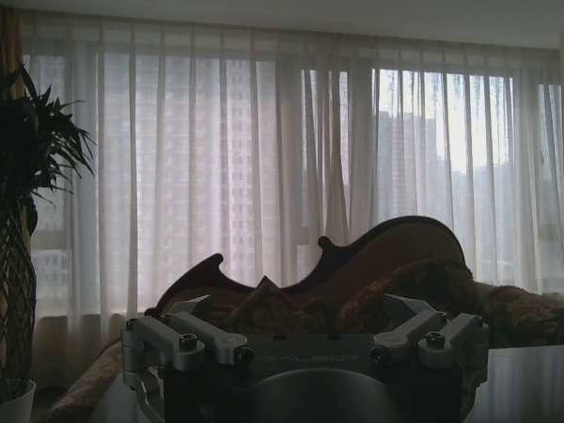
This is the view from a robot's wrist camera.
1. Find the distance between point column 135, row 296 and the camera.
The depth is 2327 mm.
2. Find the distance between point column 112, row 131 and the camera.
The depth is 2339 mm.
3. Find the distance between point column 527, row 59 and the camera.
The depth is 2875 mm.
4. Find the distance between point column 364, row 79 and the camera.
The depth is 2660 mm.
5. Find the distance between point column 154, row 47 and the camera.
The depth is 2392 mm.
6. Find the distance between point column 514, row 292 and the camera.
The depth is 1621 mm.
